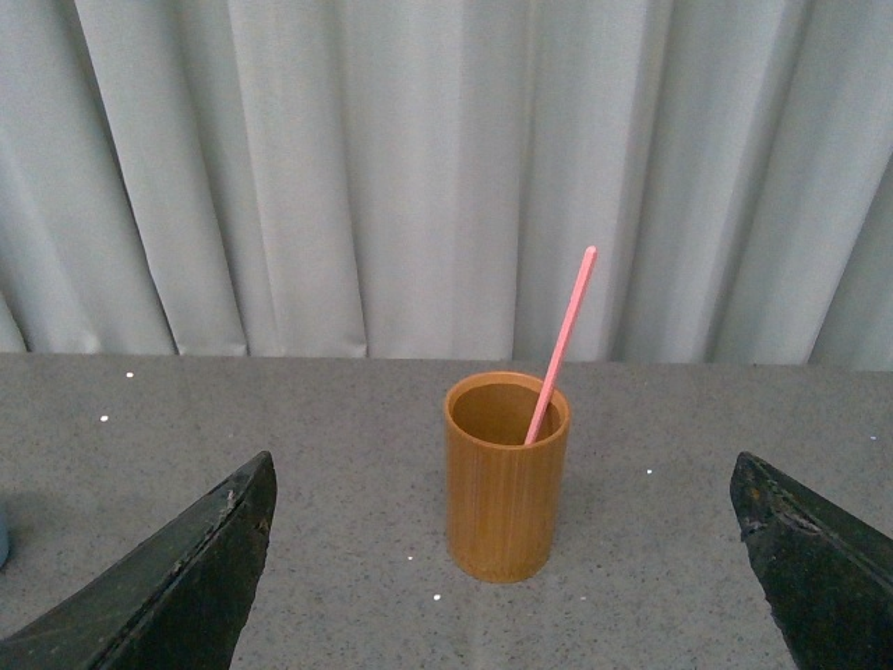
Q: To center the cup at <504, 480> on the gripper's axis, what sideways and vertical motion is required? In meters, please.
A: right by 0.027 m, then down by 0.178 m
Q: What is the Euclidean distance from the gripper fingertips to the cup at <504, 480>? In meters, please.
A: 0.255 m
